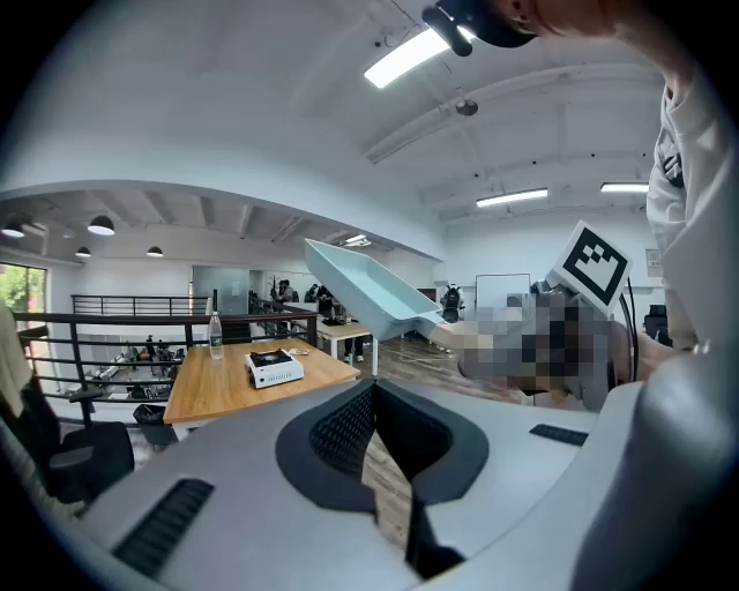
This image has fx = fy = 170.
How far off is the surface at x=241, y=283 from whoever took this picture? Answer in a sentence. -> As far as I can tell, the surface at x=241, y=283 is 6.15 metres from the camera.
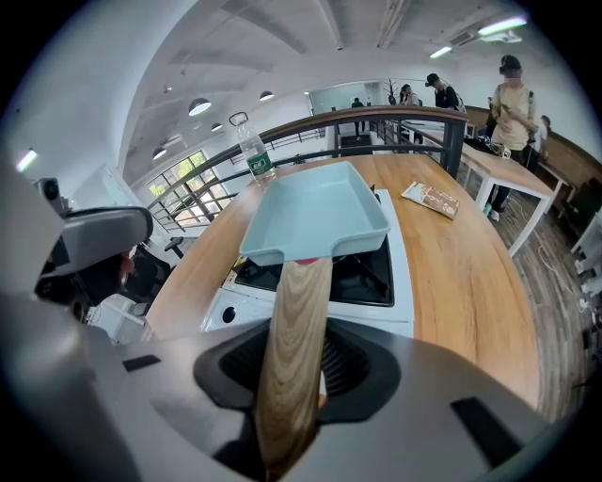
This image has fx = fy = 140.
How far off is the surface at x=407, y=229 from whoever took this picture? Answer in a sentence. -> As far as I can tell, the surface at x=407, y=229 is 0.27 metres from the camera.
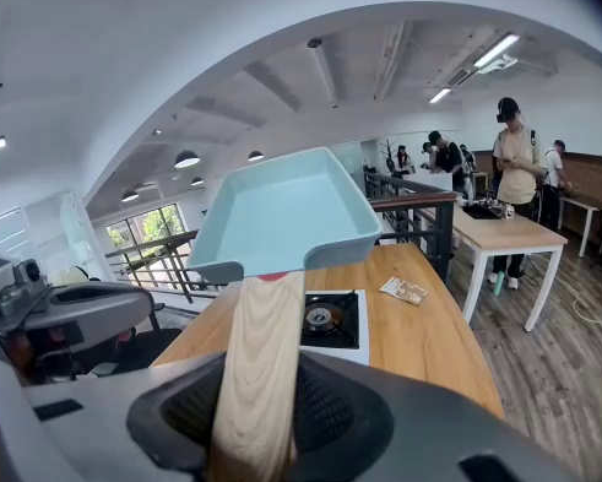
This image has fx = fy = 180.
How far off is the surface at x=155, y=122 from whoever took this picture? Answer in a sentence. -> As far as I can tell, the surface at x=155, y=122 is 1.24 metres from the camera.
